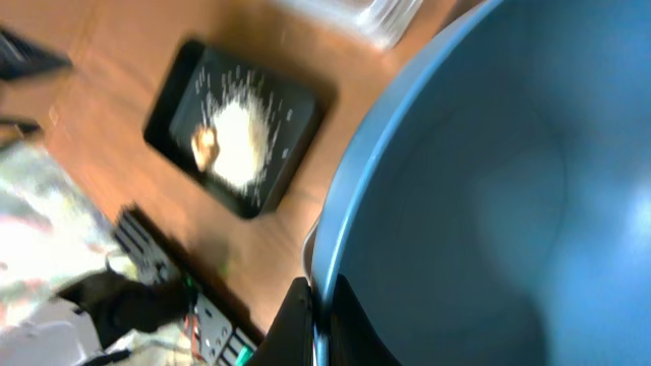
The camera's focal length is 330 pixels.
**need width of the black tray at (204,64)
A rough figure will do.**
Approximately 19 cm.

